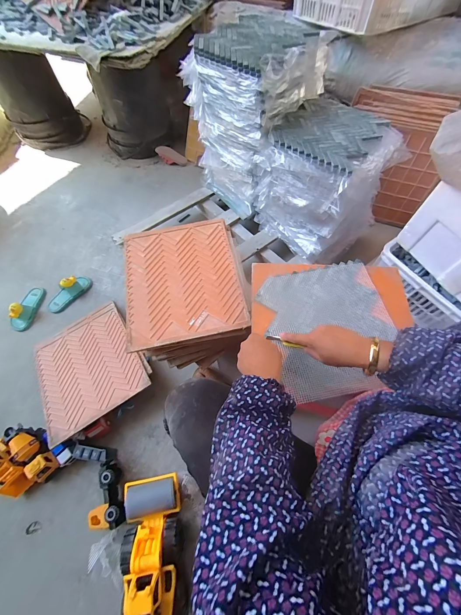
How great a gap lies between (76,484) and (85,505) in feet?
0.174

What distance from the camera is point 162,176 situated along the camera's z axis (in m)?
1.165

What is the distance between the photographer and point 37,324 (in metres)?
0.843

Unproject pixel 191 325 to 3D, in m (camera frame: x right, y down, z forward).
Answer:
(-0.093, 0.042, 0.601)

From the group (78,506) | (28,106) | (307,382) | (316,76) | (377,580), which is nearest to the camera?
(377,580)

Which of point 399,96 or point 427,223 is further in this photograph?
point 399,96

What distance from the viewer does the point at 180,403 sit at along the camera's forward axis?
1.227 ft

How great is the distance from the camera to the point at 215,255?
68.4cm

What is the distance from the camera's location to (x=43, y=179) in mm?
1130

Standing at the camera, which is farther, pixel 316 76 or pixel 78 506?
pixel 316 76

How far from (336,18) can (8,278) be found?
146.8cm

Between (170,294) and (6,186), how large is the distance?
41.83 inches

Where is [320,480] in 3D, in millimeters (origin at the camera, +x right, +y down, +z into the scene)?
(109, 211, 309)

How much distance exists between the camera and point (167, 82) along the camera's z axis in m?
1.281

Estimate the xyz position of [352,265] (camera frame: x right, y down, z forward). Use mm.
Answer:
(289, -100, 601)

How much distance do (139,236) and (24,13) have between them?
0.867 meters

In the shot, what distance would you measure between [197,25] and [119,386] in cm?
140.5

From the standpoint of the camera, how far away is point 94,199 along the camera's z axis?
109.8cm

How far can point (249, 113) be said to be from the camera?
657 millimetres

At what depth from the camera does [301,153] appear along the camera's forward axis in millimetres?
648

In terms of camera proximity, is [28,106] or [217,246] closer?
[217,246]

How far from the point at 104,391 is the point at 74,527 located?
296 mm

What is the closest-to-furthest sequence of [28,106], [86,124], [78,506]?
[78,506], [28,106], [86,124]
